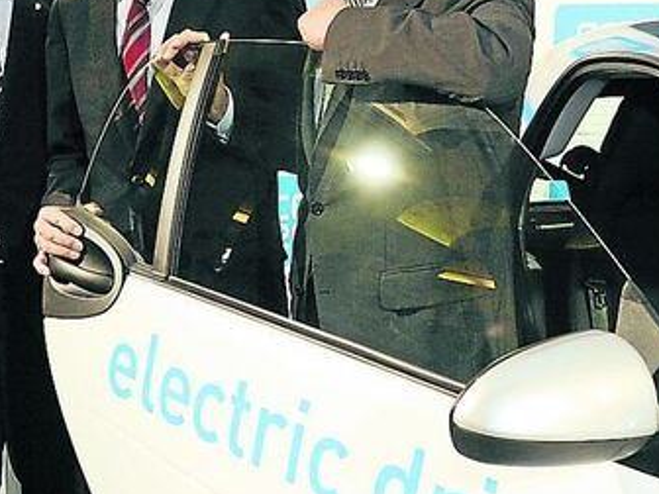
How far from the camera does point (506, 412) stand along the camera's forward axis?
111cm

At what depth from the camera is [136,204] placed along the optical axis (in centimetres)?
195

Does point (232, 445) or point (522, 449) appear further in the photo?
point (232, 445)

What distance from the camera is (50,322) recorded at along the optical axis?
2.07 m

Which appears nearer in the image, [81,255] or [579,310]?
[579,310]

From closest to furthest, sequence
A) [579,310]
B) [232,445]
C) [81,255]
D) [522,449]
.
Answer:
[522,449] → [579,310] → [232,445] → [81,255]

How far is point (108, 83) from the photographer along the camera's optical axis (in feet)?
7.67

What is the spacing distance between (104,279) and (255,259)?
0.35 meters

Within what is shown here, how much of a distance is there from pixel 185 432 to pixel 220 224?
31 cm

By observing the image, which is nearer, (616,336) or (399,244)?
(616,336)

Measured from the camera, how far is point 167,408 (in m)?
1.73

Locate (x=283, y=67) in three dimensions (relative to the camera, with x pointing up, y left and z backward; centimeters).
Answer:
(27, 7, -182)

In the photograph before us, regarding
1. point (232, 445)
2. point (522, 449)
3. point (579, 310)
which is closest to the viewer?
point (522, 449)

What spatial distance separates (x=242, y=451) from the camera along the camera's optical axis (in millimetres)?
1577

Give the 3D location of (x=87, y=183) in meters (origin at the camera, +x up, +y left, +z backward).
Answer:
(0.11, 0.42, -2.09)

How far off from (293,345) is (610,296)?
0.43 m

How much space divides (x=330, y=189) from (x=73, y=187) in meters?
0.92

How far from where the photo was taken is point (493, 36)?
1680 millimetres

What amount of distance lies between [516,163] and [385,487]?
0.39 meters

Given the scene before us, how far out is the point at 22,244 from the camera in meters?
2.59

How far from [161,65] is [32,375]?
2.94 ft

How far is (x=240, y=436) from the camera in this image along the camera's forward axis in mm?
1584

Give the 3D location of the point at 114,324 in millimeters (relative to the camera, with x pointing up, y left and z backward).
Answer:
(-121, 333, -1893)
